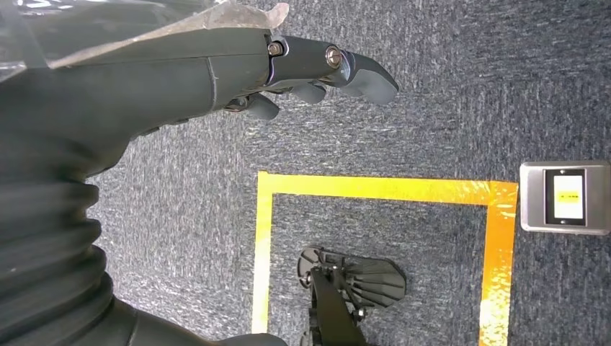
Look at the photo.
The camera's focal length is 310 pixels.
Input: How far apart, point to point, are the surface at (475, 199) and the surface at (439, 153)?
A) 4.9 centimeters
B) 10.3 centimeters
C) 2.3 centimeters
D) 1.1 centimeters
Output: B) 10.3 centimeters
Input: Let me know the depth of the surface at (439, 153).
A) 58.0 centimeters
B) 99.2 centimeters
Output: A) 58.0 centimeters
Input: The surface at (339, 137) or the surface at (240, 185), farther from camera?
A) the surface at (339, 137)
B) the surface at (240, 185)
Output: B) the surface at (240, 185)
